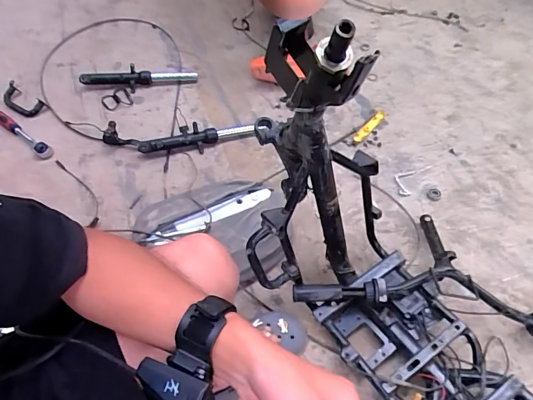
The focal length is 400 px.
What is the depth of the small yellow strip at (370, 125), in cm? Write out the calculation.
Endpoints: (353, 142), (383, 112)
Real span ≈ 12.8 cm
Span in pixels = √((383 − 353)² + (142 − 112)²) = 42 px
Depth = focal length × real span / span in pixels = 400 × 12.8 / 42 = 121.9 cm
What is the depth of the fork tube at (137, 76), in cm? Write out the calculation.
Endpoints: (79, 80), (197, 74)
Real span ≈ 36.5 cm
Span in pixels = √((197 − 79)² + (80 − 74)²) = 118 px
Depth = focal length × real span / span in pixels = 400 × 36.5 / 118 = 123.7 cm
